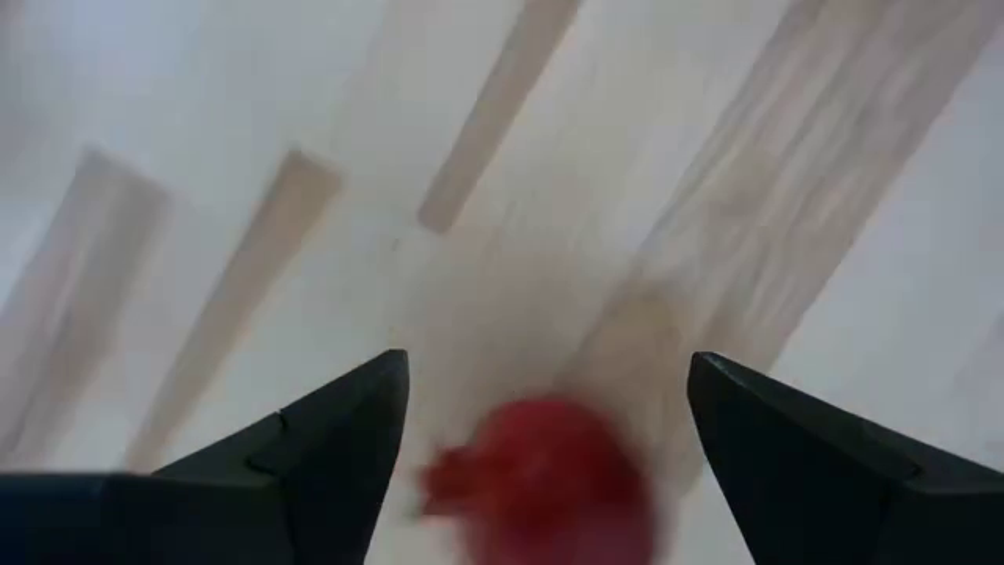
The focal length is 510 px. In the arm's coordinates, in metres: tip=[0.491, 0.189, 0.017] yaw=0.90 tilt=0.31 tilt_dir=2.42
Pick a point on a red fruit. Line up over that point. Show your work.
Red fruit: pixel (540, 462)
Where the gripper would land: (545, 357)
Offset right in the image ≈ -0.001 m
Offset up in the image ≈ -0.023 m
Image right, in the arm's axes = (cos(yaw), sin(yaw)) = (cos(0.90), sin(0.90)) = (0.622, 0.783)
Image up, in the arm's axes = (-sin(yaw), cos(yaw)) = (-0.783, 0.622)
Move = offset right × image right + offset up × image up = -0.001 × (0.622, 0.783) + (-0.023) × (-0.783, 0.622) = (0.017, -0.015) m
Goal = tip + move = (0.491, 0.189) + (0.017, -0.015) = (0.508, 0.174) m
Length of the move = √(0.017² + (-0.015)²) = 0.023 m
Lined up before the move (within 0.02 m)? 0.023 ≥ 0.02, so no
